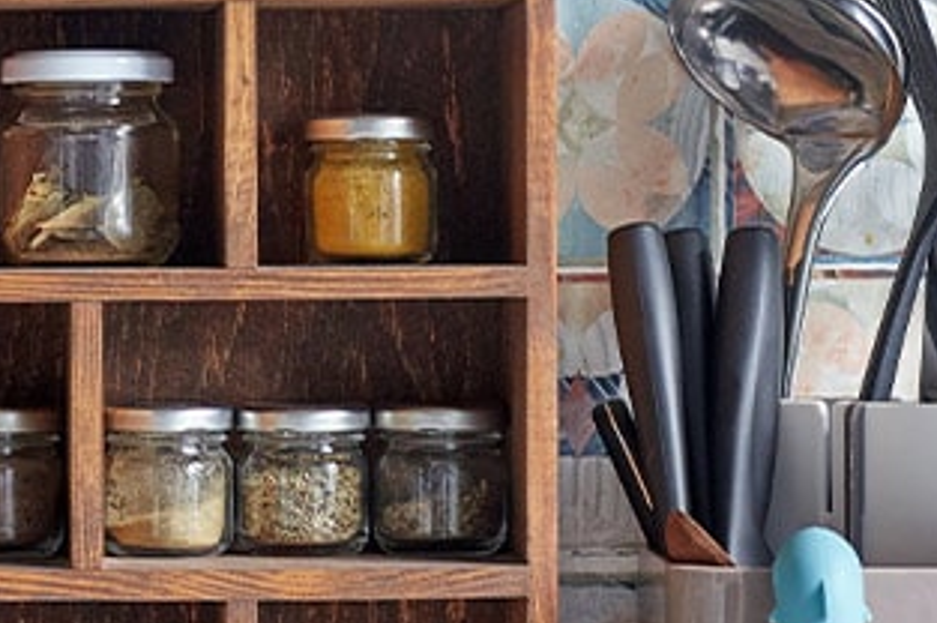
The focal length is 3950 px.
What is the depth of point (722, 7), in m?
1.320
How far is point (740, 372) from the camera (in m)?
1.261
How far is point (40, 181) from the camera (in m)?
1.291
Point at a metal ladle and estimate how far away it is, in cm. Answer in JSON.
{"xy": [794, 82], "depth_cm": 131.3}
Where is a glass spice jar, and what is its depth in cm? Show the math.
Pixel: (88, 160)
Endpoints: (82, 49), (94, 262)
Apparent size = sqrt((94 - 82)^2 + (262 - 49)^2) = 213 px
Actual size ≈ 7.0 cm
Distance = focal length * actual size / apparent size = 3950 * 7.0 / 213 = 129.8 cm
